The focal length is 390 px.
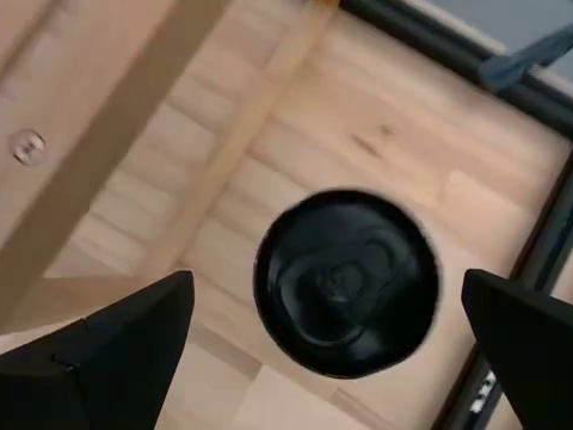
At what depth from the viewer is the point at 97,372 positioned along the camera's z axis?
6.5 centimetres

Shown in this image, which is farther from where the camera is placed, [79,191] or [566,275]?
[566,275]

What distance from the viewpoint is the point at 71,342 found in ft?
0.218

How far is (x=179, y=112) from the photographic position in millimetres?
281

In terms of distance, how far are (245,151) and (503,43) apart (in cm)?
20.4

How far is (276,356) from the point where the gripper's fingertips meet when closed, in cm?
16.8

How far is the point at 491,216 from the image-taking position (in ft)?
0.885

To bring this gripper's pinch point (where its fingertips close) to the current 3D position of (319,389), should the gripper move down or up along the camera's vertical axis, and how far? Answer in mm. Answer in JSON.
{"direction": "down", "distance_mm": 96}

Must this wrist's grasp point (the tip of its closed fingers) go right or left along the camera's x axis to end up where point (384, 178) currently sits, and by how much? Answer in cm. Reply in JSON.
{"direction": "right", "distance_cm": 5.6}

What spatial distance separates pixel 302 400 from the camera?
0.253m

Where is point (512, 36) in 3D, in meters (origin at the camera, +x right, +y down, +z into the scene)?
(0.167, -0.132, 0.281)

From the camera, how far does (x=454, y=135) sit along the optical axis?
276 mm

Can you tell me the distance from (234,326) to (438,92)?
0.722ft

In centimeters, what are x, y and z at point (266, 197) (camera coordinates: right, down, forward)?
(-1.4, -1.2, 27.2)

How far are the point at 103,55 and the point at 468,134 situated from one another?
0.815ft

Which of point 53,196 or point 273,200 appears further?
point 273,200

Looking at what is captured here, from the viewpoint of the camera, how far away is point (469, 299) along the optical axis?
0.103m

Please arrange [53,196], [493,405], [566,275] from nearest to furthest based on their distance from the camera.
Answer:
[53,196] → [493,405] → [566,275]

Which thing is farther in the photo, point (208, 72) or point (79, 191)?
point (208, 72)

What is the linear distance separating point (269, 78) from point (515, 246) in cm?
21.2

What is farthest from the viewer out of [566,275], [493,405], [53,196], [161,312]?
[566,275]

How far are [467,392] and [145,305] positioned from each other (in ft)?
0.787

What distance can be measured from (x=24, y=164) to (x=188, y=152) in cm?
17.7

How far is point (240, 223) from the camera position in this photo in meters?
0.269

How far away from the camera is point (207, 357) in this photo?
25.6 cm

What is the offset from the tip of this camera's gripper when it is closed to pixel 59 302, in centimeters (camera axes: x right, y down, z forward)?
(-10.6, 1.6, 5.1)

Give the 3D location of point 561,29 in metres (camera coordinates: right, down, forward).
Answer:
(0.199, -0.134, 0.275)
